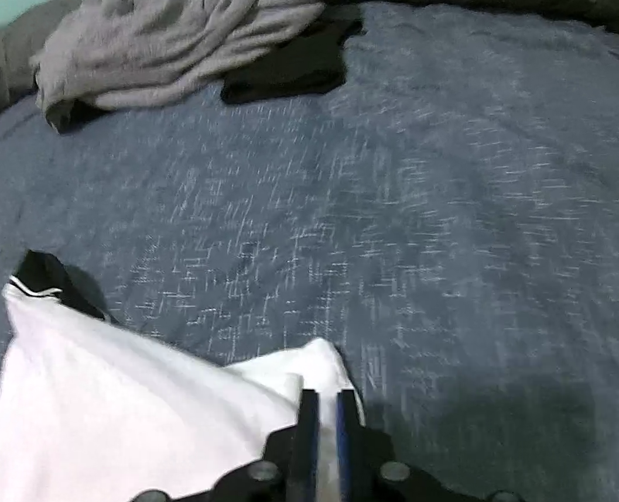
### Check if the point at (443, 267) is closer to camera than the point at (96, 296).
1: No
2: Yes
2

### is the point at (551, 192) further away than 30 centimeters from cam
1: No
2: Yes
1

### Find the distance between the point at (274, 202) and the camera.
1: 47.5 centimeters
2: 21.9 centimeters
2

